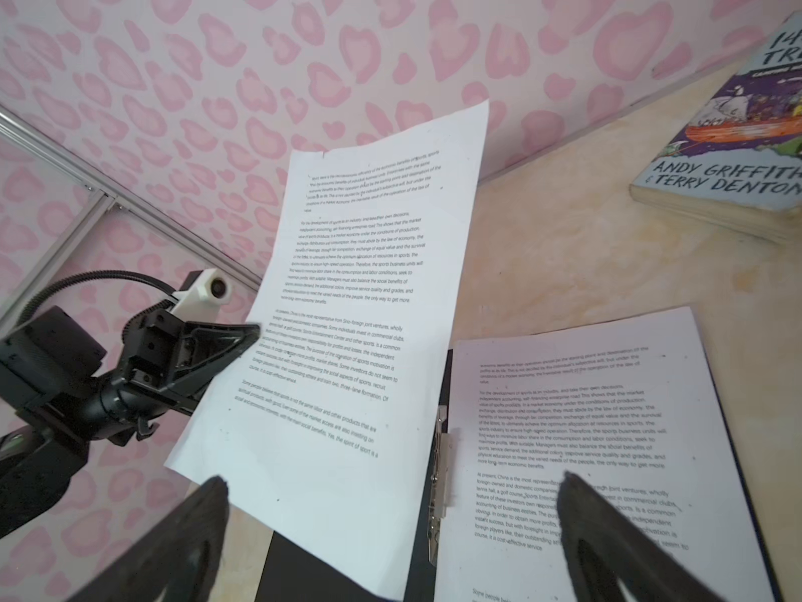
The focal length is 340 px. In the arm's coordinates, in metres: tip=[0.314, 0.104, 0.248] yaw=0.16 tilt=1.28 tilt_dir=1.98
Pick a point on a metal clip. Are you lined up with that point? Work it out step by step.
Metal clip: at (441, 512)
Spot straight below the gripper: (605, 566)
Error right in the image ≈ -0.127 m
Error up in the image ≈ 0.048 m
Image right, in the arm's axes = (cos(yaw), sin(yaw)) = (cos(0.16), sin(0.16)) = (0.987, 0.159)
Image up, in the arm's axes = (-sin(yaw), cos(yaw)) = (-0.159, 0.987)
Move = error right × image right + error up × image up = -0.127 × (0.987, 0.159) + 0.048 × (-0.159, 0.987) = (-0.133, 0.027) m
Target = tip + move = (0.314, 0.104) + (-0.133, 0.027) = (0.181, 0.131) m
Length of the move = √((-0.133)² + 0.027²) = 0.136 m
Lined up (within 0.02 m)? 0.136 ≥ 0.02, so no
